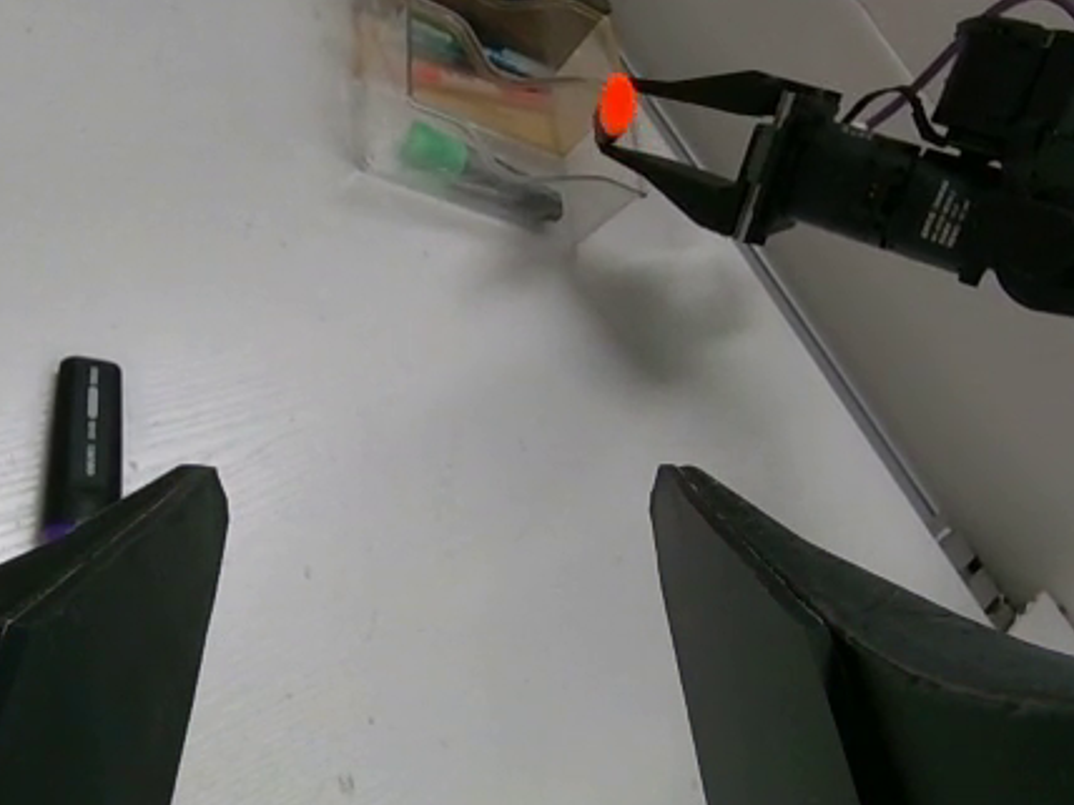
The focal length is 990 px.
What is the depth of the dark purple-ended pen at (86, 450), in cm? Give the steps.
True span ≈ 2.5 cm
Edge pixels: (51, 446), (120, 454)
Span in pixels = √((120 - 51)² + (454 - 446)²) = 69 px
Distance = focal length × true span / span in pixels = 990 × 2.5 / 69 = 35.9 cm
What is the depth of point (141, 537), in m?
0.113
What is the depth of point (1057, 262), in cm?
42.4
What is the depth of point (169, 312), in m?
0.429
